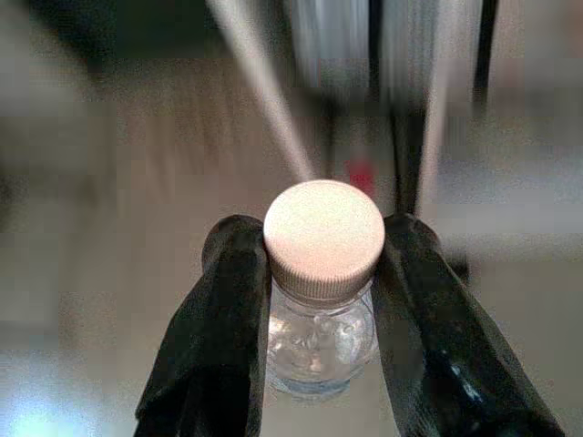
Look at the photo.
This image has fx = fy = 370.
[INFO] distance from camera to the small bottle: 8.6 cm
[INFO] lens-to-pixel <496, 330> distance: 6.2 cm
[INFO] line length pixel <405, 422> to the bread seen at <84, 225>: not found
